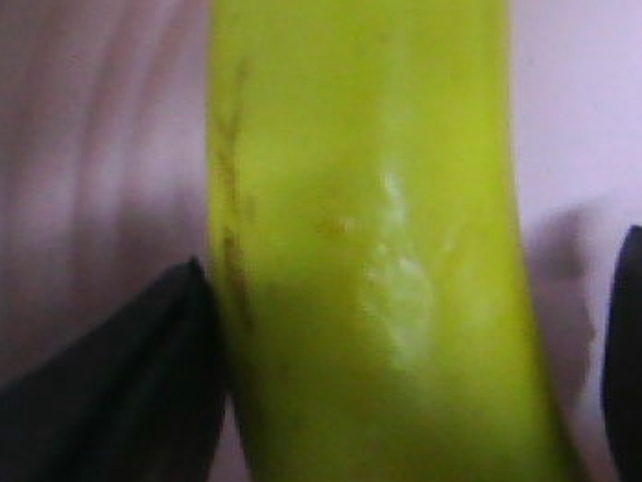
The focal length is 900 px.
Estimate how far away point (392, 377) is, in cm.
9.7
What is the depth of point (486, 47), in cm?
10.6
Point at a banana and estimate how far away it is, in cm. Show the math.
Location: (404, 436)
Opposite edges: (211, 207), (510, 161)
Apparent span = sqrt((510 - 211)^2 + (207 - 161)^2) = 303 px
Actual span: about 3.5 cm
Distance = focal length * actual span / apparent span = 900 * 3.5 / 303 = 10.4 cm
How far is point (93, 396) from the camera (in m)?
0.083
